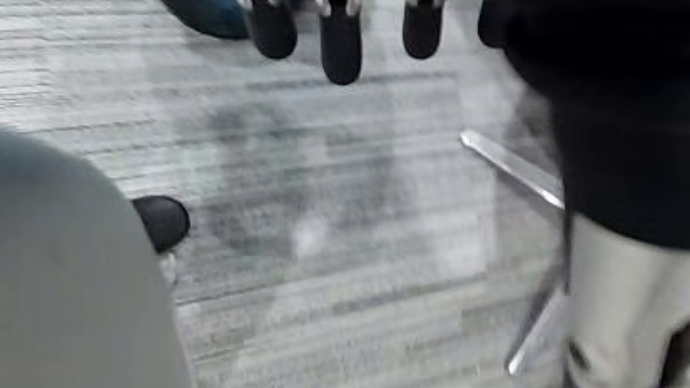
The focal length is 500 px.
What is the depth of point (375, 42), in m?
0.66
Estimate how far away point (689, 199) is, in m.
0.05
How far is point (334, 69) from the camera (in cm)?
16.4
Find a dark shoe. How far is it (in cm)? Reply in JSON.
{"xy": [164, 216], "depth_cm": 53.0}
